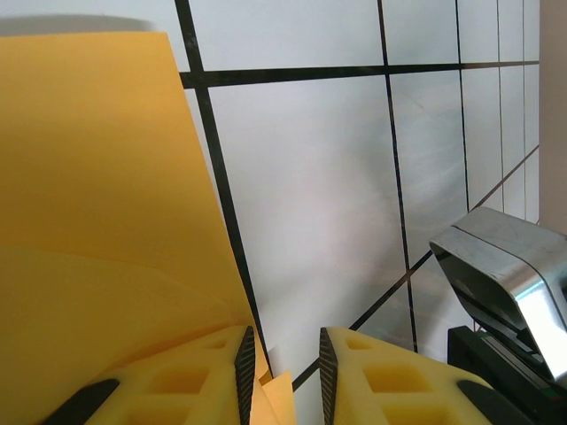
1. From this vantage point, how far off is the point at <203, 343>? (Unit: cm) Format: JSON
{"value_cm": 7.9}
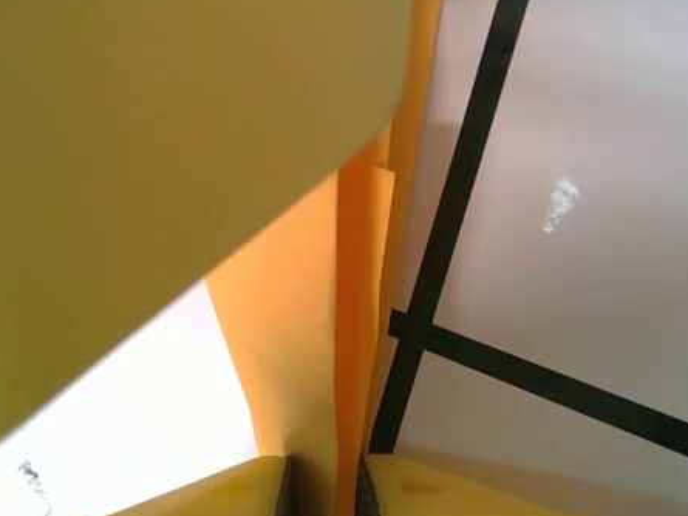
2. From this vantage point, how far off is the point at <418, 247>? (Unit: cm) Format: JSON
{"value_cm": 8.8}
